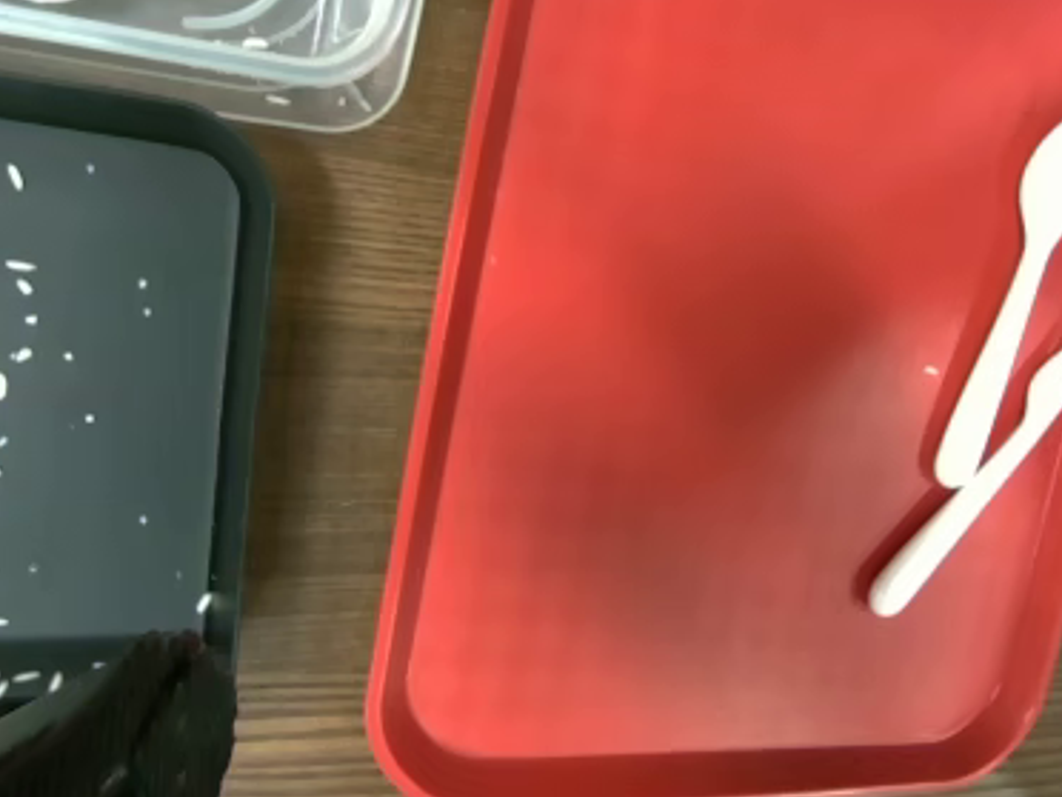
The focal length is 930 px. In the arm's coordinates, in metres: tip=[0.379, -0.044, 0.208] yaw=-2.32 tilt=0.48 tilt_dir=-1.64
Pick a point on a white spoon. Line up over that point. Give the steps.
White spoon: at (1054, 181)
Going straight down, the gripper lands at: (411, 358)
Error right in the image ≈ 0.255 m
Error up in the image ≈ 0.060 m
Image right, in the arm's axes = (cos(yaw), sin(yaw)) = (cos(-2.32), sin(-2.32)) = (-0.681, -0.732)
Image up, in the arm's axes = (-sin(yaw), cos(yaw)) = (0.732, -0.681)
Move = error right * image right + error up * image up = 0.255 * (-0.681, -0.732) + 0.060 * (0.732, -0.681) = (-0.130, -0.228) m
New position = tip + move = (0.379, -0.044) + (-0.130, -0.228) = (0.249, -0.272) m
Distance to move = sqrt((-0.130)^2 + (-0.228)^2) = 0.262 m
Lined up before the move (within 0.02 m)? 0.262 >= 0.02, so no
